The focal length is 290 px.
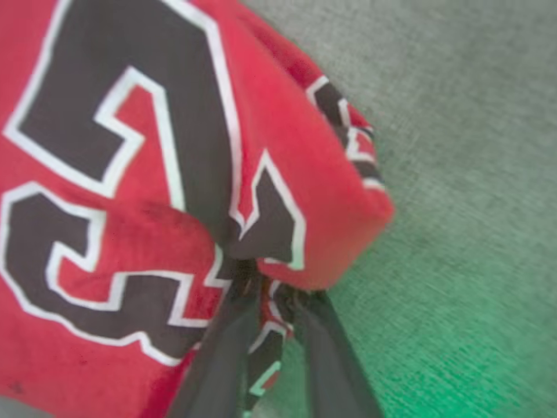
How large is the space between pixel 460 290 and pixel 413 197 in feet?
0.091

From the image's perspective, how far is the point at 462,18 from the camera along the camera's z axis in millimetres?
79

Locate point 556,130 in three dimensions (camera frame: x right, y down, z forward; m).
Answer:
(0.073, -0.021, 0.074)

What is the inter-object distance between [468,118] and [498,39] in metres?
0.024

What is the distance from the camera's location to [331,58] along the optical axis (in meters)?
0.086

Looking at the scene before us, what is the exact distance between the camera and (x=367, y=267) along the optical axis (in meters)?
0.083

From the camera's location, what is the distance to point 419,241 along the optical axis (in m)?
0.080

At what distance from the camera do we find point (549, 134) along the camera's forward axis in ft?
0.243

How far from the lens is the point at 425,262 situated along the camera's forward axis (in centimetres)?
8.0

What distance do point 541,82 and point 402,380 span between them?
0.090m

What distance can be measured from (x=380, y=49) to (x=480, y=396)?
10.1cm

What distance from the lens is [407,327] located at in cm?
8.1

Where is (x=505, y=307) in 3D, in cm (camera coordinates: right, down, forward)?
(6.0, 2.6, 7.5)

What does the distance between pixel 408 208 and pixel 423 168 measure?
12 mm

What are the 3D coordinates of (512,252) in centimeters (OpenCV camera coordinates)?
(6.2, 1.2, 7.5)

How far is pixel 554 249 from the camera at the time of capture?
0.073m

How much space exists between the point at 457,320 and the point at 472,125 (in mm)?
53

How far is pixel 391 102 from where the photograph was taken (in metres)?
0.082
